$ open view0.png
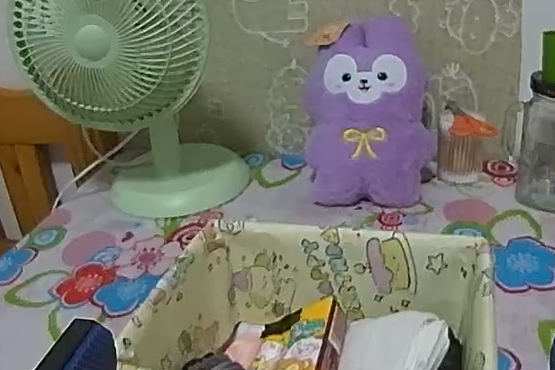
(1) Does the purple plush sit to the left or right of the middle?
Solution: Right
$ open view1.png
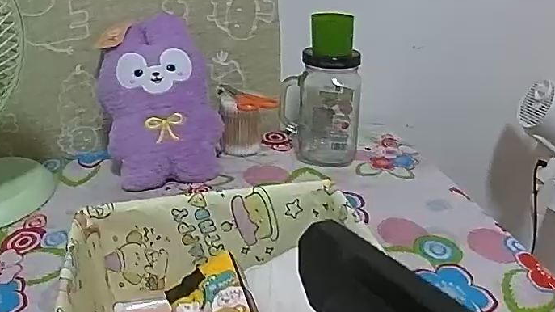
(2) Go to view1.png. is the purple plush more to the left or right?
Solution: Left
